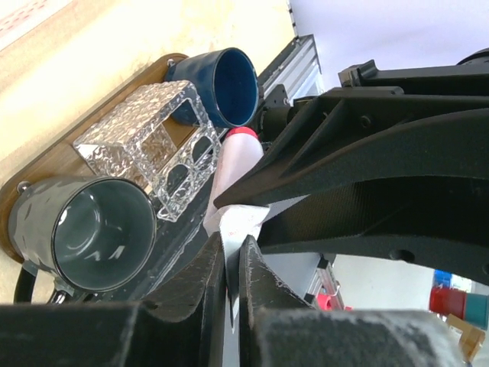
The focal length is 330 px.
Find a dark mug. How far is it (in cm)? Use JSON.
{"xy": [82, 218], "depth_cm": 31.6}
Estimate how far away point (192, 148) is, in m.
0.335
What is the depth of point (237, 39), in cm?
55.0
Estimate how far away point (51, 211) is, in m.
0.228
